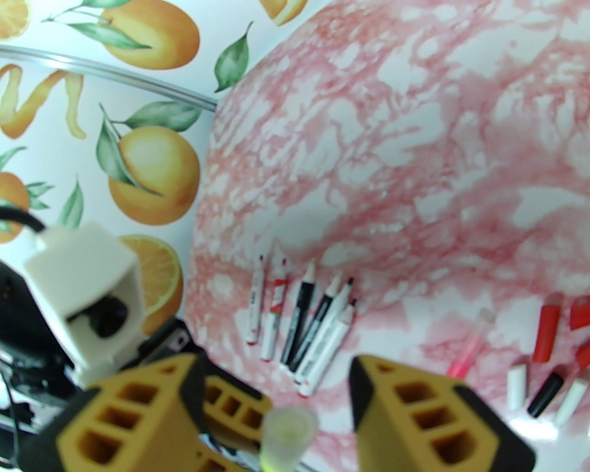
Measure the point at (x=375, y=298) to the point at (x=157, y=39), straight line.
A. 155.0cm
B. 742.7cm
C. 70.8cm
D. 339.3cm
C
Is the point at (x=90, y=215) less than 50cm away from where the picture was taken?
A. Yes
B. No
B
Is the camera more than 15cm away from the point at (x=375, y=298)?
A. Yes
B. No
A
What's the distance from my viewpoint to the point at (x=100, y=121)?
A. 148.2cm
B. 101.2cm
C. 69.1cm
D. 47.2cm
C
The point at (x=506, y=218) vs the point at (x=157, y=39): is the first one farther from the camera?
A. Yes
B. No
B
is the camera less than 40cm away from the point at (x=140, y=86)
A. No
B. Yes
A
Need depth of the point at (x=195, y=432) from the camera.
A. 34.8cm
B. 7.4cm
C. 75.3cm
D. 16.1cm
B
